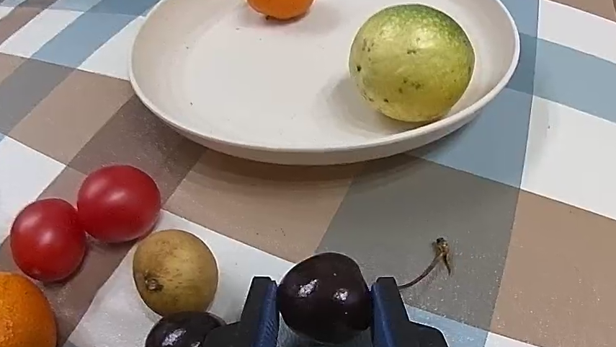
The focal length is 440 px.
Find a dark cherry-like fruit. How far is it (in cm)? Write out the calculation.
Position in the image: (323, 295)
Opposite edges: (306, 259), (342, 342)
Size in pixels = √((342 - 306)² + (342 - 259)²) = 90 px
Actual size ≈ 2.4 cm
Distance = focal length × actual size / size in pixels = 440 × 2.4 / 90 = 11.7 cm
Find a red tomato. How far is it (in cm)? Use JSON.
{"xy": [119, 200], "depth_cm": 14.3}
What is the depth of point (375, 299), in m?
0.10
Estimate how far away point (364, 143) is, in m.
0.14
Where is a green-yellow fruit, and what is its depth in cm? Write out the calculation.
Position in the image: (411, 57)
Opposite edges: (356, 35), (465, 89)
Size in pixels = √((465 - 356)² + (89 - 35)²) = 122 px
Actual size ≈ 4.5 cm
Distance = focal length × actual size / size in pixels = 440 × 4.5 / 122 = 16.2 cm
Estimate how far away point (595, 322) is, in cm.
12.1
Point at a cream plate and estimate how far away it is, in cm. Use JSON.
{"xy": [243, 83], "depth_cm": 20.6}
